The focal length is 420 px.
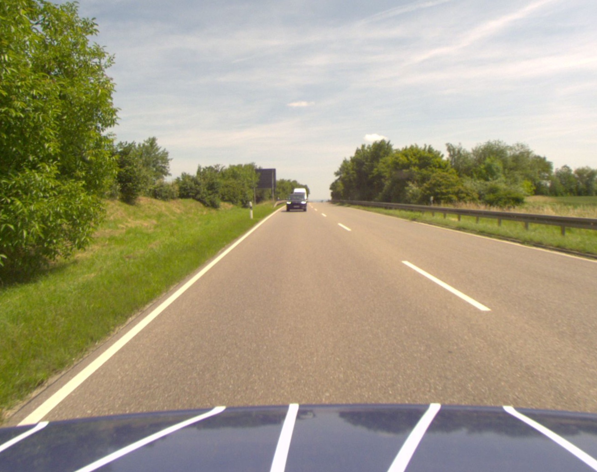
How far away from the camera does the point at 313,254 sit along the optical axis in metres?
11.3

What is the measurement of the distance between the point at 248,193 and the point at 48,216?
139ft

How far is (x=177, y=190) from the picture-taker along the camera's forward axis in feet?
103

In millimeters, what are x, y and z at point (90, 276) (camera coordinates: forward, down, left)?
(8808, 809, 4342)

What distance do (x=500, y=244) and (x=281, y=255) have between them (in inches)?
264

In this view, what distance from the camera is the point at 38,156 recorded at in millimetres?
7145

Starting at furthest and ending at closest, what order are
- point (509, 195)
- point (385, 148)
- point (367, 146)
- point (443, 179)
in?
point (367, 146) > point (385, 148) > point (509, 195) > point (443, 179)

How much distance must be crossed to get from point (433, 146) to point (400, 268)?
3425 centimetres

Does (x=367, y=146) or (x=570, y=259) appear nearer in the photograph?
(x=570, y=259)

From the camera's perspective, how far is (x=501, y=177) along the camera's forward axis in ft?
165

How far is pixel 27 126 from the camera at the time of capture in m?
6.67

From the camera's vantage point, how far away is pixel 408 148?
135ft

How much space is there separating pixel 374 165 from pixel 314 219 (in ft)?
105

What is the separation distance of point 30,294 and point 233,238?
7.59 m

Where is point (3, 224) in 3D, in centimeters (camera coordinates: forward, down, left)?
(709, -21, 502)

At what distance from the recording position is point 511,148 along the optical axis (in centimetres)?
5912

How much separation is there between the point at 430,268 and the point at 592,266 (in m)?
3.41

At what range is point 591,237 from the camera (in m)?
13.6

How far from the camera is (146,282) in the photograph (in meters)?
7.56

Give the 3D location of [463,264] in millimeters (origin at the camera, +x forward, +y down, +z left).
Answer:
(9416, 598, -3675)

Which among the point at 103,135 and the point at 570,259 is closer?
the point at 103,135

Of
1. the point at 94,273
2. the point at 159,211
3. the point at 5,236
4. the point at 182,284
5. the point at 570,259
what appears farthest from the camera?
the point at 159,211

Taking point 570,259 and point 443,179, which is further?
point 443,179
